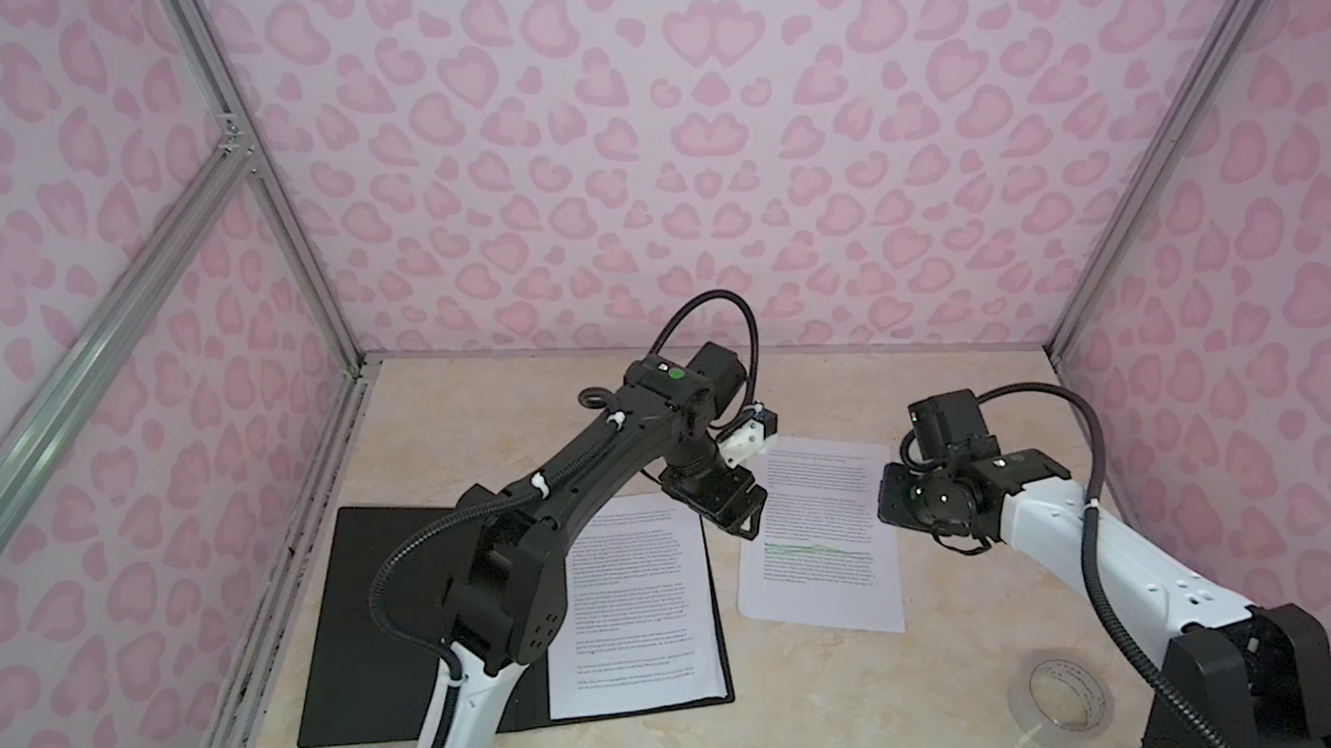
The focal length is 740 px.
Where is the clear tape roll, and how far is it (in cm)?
(1045, 709), 82.5 cm
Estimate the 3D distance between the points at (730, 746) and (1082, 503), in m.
0.471
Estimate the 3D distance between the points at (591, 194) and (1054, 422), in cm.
78.8
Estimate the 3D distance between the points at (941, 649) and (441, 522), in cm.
67.4
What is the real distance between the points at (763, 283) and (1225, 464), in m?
0.654
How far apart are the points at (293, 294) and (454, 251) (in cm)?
24.6
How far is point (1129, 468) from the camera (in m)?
1.115
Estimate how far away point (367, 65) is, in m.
0.903
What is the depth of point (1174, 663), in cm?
45.5
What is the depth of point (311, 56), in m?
0.889
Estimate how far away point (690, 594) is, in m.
0.951
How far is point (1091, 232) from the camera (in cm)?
110.0
